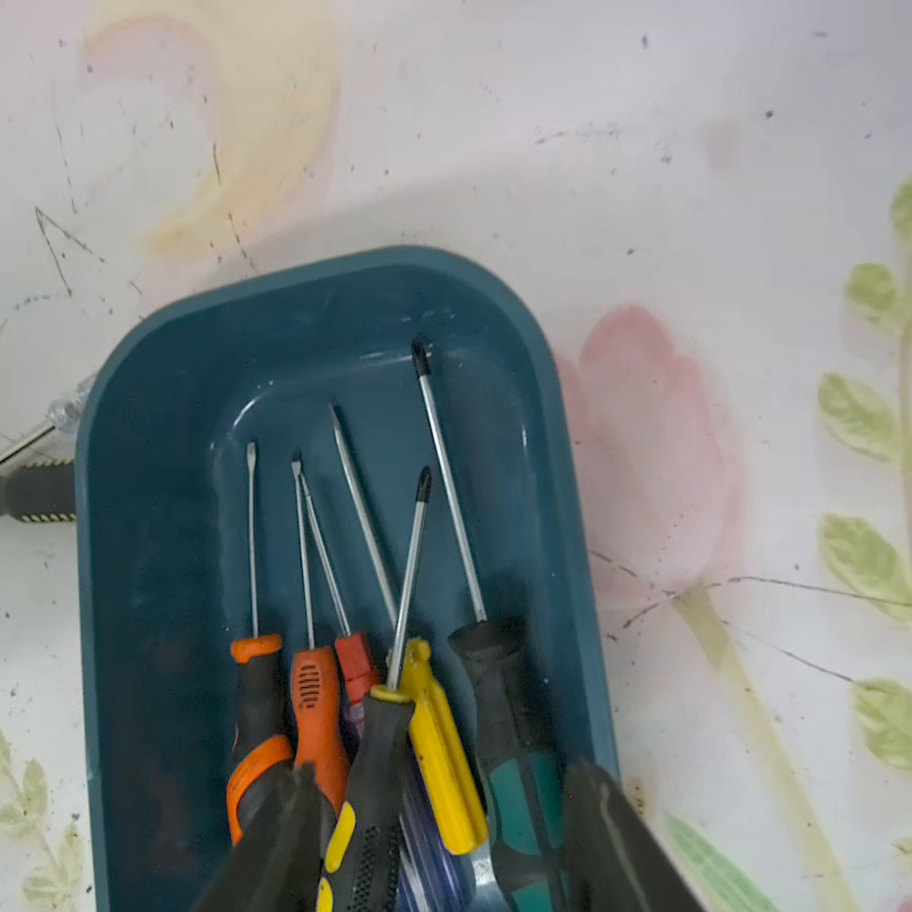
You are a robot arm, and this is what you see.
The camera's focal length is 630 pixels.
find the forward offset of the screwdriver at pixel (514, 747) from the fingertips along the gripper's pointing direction approximately 7.9 cm
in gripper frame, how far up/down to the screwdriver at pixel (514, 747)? down: 8.4 cm
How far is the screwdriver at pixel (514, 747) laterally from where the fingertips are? right: 2.5 cm
